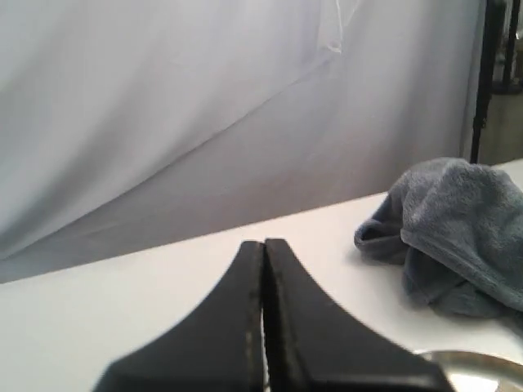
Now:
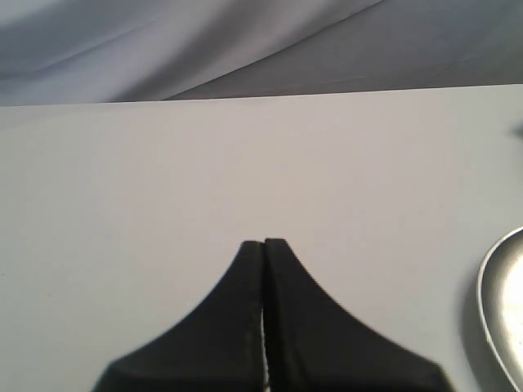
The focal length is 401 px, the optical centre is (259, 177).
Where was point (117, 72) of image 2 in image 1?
out of view
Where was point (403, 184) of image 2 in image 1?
hidden
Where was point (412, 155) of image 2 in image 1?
hidden
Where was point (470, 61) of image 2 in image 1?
[312, 164]
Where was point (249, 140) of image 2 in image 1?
[120, 312]
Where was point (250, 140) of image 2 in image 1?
[121, 312]
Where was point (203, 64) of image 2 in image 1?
[65, 204]
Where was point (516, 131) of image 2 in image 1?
[350, 255]
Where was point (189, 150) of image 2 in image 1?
[54, 342]
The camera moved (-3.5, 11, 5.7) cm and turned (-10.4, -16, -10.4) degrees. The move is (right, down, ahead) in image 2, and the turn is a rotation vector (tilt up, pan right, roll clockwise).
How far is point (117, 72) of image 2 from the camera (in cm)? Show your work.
In image 1: out of view, so can't triangulate
Estimated depth ≈ 102.6 cm
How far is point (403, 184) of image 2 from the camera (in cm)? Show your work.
In image 1: hidden, so can't triangulate
Estimated depth ≈ 45.1 cm
